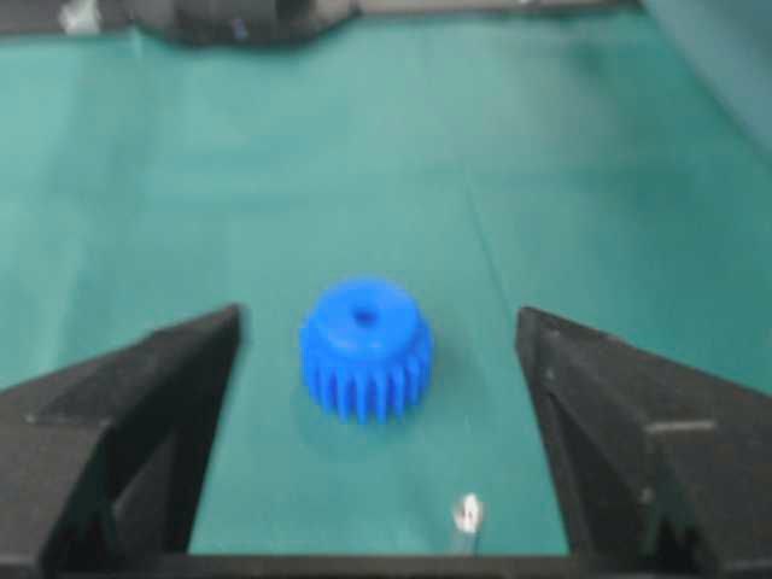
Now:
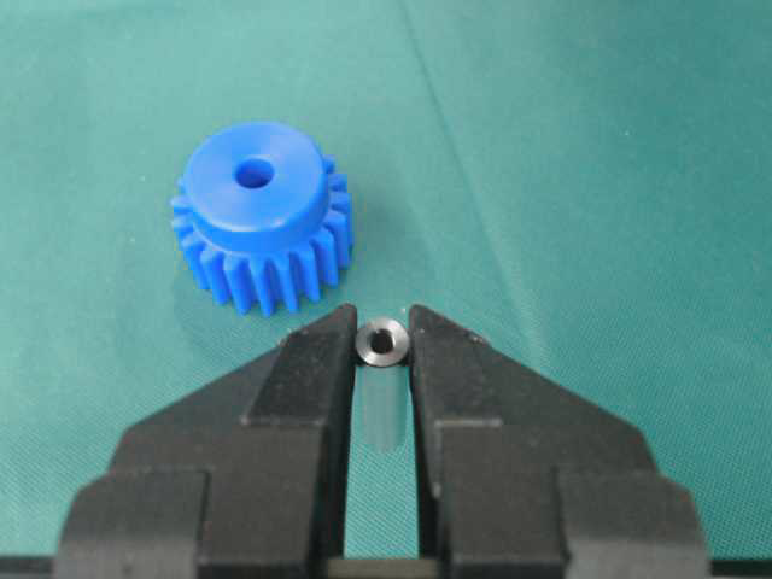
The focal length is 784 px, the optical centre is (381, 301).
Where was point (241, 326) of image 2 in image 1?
[342, 429]
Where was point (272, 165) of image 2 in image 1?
[379, 307]
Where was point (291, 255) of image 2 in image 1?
[388, 375]
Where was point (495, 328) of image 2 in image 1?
[540, 445]
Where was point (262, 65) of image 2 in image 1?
[363, 243]
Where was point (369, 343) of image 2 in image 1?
moved
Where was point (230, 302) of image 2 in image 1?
[335, 411]
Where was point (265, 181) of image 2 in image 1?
[373, 318]
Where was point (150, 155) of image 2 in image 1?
[276, 301]
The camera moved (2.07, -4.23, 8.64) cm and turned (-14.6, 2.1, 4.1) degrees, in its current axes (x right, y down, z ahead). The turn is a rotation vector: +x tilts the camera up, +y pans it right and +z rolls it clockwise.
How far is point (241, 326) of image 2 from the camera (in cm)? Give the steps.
Same point in image 1: (342, 429)
Lens distortion: small
Without the rotation = (342, 429) rotated by (14.6, -2.1, -4.1) degrees = (316, 232)
Shift in y = 232 - 326 = -94 px
Pixels from centre = 232 - 301 = -69 px
Depth = (focal length * move down - pixels from centre * move ahead) / shift = (784 * (-4.23) - (-69) * 8.64) / (-94) = (-3316.32 - (-596.16)) / (-94) = -2720.16 / (-94) = 28.9 cm
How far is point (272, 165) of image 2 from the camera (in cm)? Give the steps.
Same point in image 1: (379, 307)
Lens distortion: small
Without the rotation = (379, 307) rotated by (14.6, -2.1, -4.1) degrees = (343, 104)
Shift in x = 343 - 272 = 71 px
Pixels from centre = 343 - 381 = -38 px
Depth = (focal length * move right - pixels from centre * move ahead) / shift = (784 * 2.07 - (-38) * 8.64) / 71 = (1622.88 - (-328.32)) / 71 = 1951.2 / 71 = 27.5 cm
